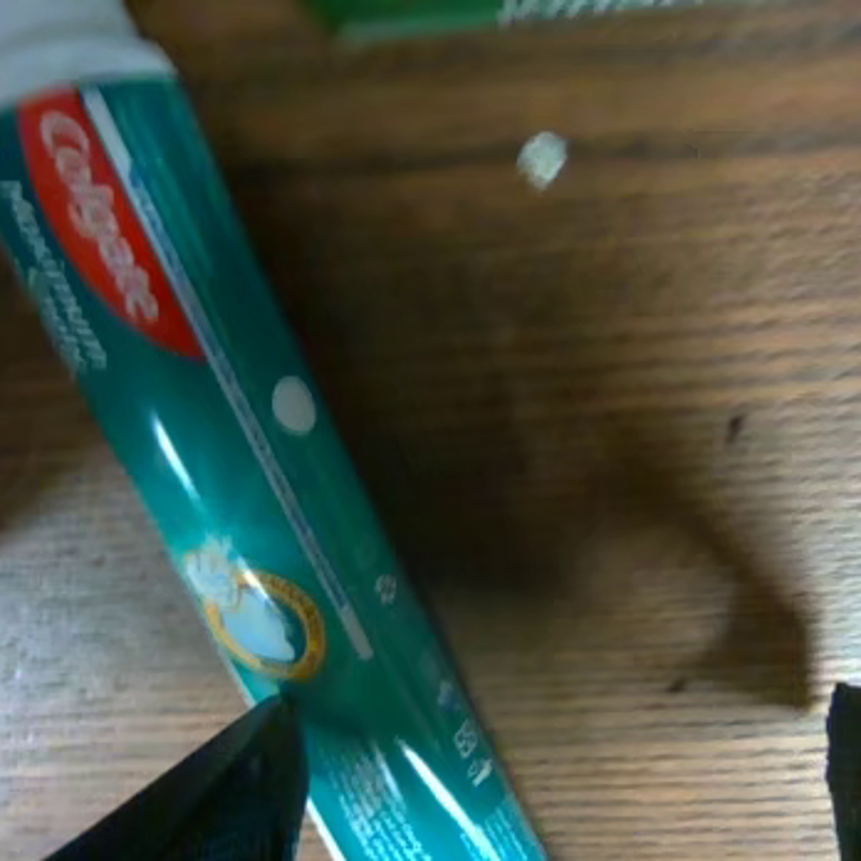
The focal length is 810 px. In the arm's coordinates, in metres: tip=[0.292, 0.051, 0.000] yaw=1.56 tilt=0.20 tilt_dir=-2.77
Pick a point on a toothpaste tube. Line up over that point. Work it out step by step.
Toothpaste tube: at (68, 124)
Where the gripper would land: (552, 683)
Offset right in the picture ~ -0.044 m
Offset up in the picture ~ 0.068 m
Picture right, in the arm's axes = (cos(yaw), sin(yaw)) = (cos(1.56), sin(1.56)) = (0.011, 1.000)
Picture up, in the arm's axes = (-sin(yaw), cos(yaw)) = (-1.000, 0.011)
Move = offset right * picture right + offset up * picture up = -0.044 * (0.011, 1.000) + 0.068 * (-1.000, 0.011) = (-0.068, -0.043) m
New position = tip + move = (0.292, 0.051) + (-0.068, -0.043) = (0.224, 0.008) m
Length of the move = sqrt((-0.068)**2 + (-0.043)**2) = 0.080 m
Already lined up (within 0.02 m)? 0.080 >= 0.02, so no
